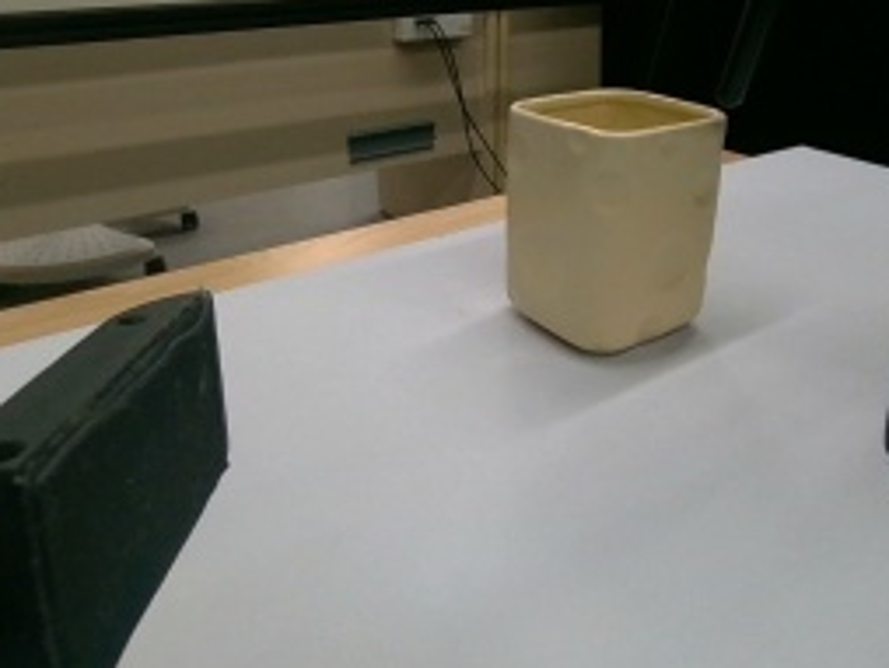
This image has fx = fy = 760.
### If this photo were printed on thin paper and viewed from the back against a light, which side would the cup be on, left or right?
left

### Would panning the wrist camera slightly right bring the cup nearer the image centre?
yes

